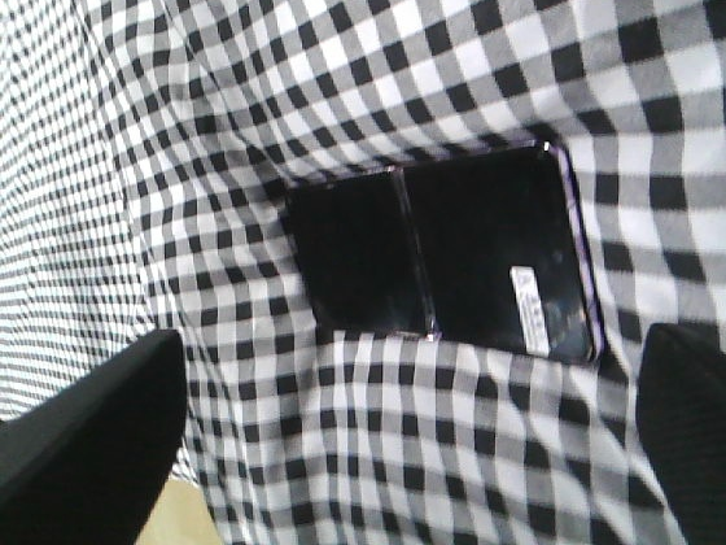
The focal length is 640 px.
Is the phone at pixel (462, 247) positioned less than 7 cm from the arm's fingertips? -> No.
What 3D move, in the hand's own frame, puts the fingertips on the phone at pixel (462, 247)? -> Right 1.9 cm, down 2.9 cm, forward 12.2 cm.
